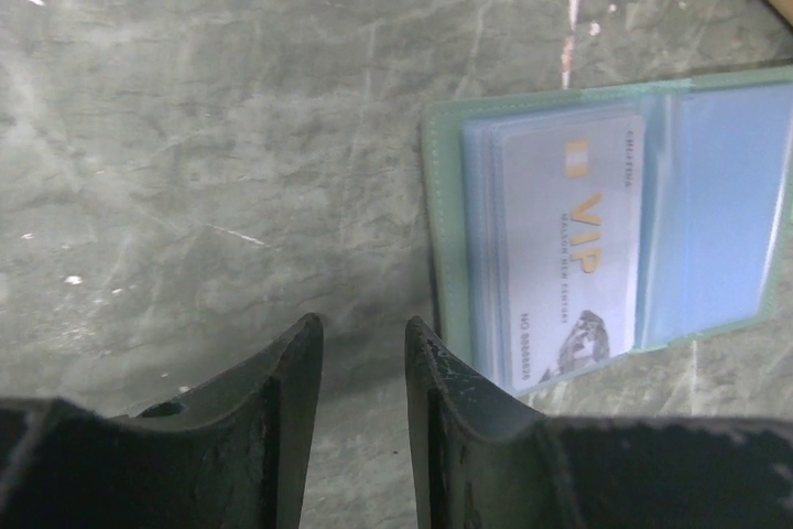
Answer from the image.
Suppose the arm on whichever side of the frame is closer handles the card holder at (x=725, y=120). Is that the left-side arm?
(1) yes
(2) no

(2)

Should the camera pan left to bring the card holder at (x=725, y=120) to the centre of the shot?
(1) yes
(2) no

(2)

